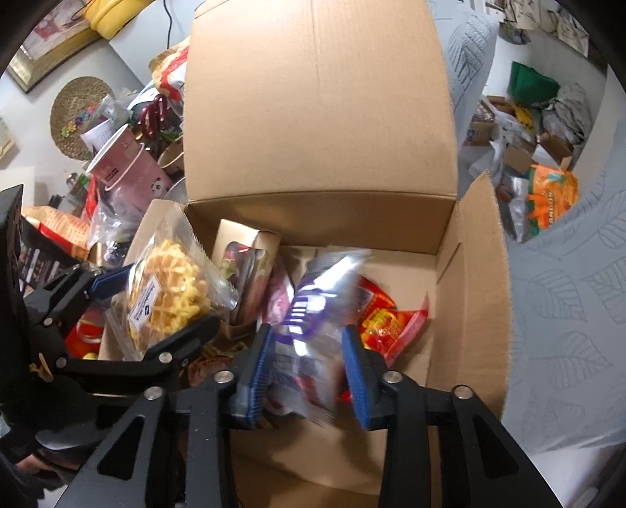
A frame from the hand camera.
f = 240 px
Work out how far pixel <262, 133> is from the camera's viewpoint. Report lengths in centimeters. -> 16 cm
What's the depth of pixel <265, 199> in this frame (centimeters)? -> 18 cm
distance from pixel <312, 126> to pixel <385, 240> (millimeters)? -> 114 mm
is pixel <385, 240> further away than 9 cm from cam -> Yes
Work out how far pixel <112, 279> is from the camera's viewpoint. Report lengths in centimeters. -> 13 cm
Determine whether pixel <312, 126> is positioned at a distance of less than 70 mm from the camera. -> No
